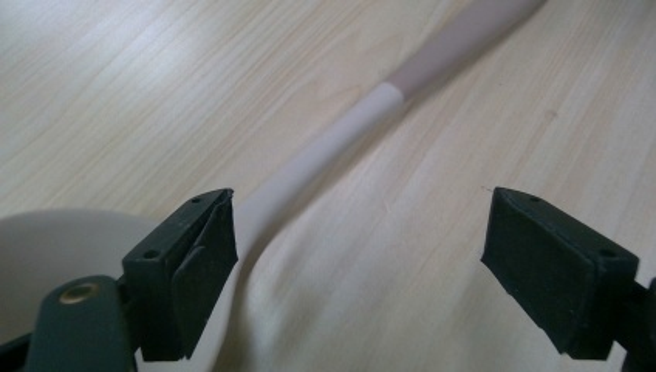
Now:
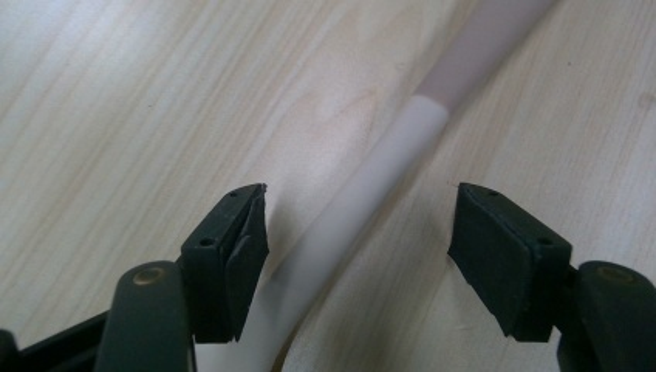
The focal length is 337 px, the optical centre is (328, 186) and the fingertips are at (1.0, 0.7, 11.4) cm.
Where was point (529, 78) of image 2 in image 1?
[471, 89]
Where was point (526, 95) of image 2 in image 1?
[467, 100]
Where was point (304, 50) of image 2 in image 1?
[316, 54]
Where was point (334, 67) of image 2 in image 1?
[336, 67]
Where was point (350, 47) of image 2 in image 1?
[349, 55]
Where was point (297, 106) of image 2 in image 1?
[306, 87]
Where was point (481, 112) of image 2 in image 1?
[431, 104]
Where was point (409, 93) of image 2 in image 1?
[380, 83]
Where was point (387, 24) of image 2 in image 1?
[377, 43]
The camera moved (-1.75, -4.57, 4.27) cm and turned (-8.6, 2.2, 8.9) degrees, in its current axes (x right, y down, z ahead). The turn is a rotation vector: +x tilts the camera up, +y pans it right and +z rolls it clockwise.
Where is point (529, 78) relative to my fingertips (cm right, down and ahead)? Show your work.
Match in image 1: (471, 89)
Lens distortion: small
With the camera's turn undone = (471, 89) rotated by (8.6, -2.2, -8.9) degrees = (443, 12)
Shift in x = 443 − 529 = -86 px
Pixels from centre = 443 − 328 = 115 px
Depth = (focal length × move right − pixels from centre × move ahead) ÷ shift = (337 × (-1.75) − 115 × 4.27) ÷ (-86) = (-589.75 − 491.05) ÷ (-86) = -1080.8 ÷ (-86) = 12.6 cm
Right of the camera = (x − centre x) × depth ÷ focal length = (529 − 328) × 12.6 ÷ 337 = 7.5 cm
Down from the camera = (y − centre y) × depth ÷ focal length = (78 − 186) × 12.6 ÷ 337 = -4.0 cm
From the fingertips = (right, down, depth) − fingertips = (7.5, -4.0, 12.6) − (1.0, 0.7, 11.4) = (6.5, -4.7, 1.2) cm
Between the fingers? no
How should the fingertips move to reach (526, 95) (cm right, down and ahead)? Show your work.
Match in image 1: (467, 100)
Lens distortion: small
With the camera's turn undone = (467, 100) rotated by (8.6, -2.2, -8.9) degrees = (440, 25)
Shift in x = 440 − 526 = -86 px
Pixels from centre = 440 − 328 = 112 px
Depth = (focal length × move right − pixels from centre × move ahead) ÷ shift = (337 × (-1.75) − 112 × 4.27) ÷ (-86) = (-589.75 − 478.24) ÷ (-86) = -1067.99 ÷ (-86) = 12.4 cm
Right of the camera = (x − centre x) × depth ÷ focal length = (526 − 328) × 12.4 ÷ 337 = 7.3 cm
Down from the camera = (y − centre y) × depth ÷ focal length = (95 − 186) × 12.4 ÷ 337 = -3.3 cm
From the fingertips = (right, down, depth) − fingertips = (7.3, -3.3, 12.4) − (1.0, 0.7, 11.4) = (6.3, -4.0, 1.0) cm
Between the fingers? no
